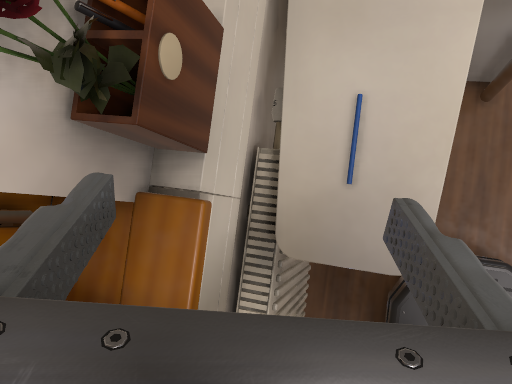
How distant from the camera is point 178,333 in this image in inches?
2.75

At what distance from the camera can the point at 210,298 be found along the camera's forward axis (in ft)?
2.011

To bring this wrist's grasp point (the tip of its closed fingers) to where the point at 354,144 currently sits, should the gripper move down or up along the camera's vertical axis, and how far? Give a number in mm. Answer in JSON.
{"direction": "up", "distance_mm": 97}

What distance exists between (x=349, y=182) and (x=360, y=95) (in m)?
0.169

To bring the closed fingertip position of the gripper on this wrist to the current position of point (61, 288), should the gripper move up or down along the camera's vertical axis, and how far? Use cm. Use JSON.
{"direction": "down", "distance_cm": 2.2}

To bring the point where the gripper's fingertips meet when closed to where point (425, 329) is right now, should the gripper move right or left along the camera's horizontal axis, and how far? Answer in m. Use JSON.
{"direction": "right", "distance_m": 0.033}

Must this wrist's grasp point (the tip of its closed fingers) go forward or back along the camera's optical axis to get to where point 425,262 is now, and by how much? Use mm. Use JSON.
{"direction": "back", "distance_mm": 35}

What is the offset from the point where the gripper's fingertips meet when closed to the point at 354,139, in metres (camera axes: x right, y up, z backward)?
(0.189, 0.107, -0.604)

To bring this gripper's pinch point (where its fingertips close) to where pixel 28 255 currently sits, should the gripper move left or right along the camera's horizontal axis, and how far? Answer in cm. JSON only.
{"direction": "left", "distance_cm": 5.8}

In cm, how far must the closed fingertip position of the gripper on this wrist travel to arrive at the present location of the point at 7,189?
27.5

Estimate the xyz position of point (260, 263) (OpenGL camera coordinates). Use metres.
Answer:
(0.010, -0.162, -0.911)

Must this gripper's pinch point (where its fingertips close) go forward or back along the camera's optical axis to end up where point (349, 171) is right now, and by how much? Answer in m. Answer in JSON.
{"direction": "forward", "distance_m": 0.603}

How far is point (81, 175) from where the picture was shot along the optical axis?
0.425m

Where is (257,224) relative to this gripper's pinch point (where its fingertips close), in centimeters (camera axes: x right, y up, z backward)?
(0.5, -6.8, -75.5)

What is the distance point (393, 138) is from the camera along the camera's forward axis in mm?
758

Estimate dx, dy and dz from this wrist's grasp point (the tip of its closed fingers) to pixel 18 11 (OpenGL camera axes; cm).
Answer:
(-15.3, 12.3, -9.7)

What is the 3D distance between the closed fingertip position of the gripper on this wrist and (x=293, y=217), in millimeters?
642

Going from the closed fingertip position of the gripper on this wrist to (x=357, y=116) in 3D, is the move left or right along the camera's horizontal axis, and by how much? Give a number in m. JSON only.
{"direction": "right", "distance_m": 0.196}
